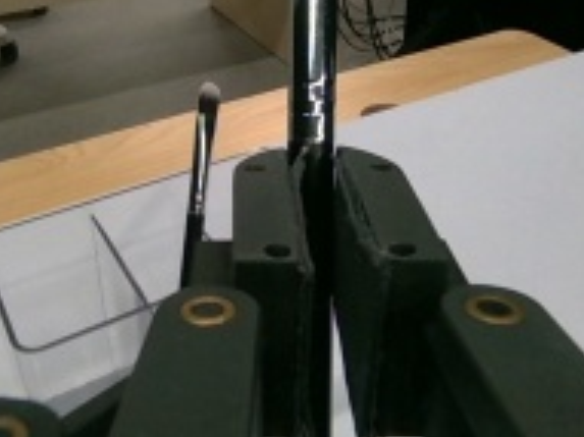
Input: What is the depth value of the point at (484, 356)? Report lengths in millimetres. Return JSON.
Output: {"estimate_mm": 65}
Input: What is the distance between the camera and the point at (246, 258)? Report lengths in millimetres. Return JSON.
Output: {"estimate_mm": 76}
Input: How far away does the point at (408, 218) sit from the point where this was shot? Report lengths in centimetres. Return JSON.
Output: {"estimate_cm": 8.4}
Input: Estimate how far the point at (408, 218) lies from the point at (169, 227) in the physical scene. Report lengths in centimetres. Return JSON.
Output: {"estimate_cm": 31.3}
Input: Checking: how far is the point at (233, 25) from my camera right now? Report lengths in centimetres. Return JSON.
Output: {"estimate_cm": 210.1}
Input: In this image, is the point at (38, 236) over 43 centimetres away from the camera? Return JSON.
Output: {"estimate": false}
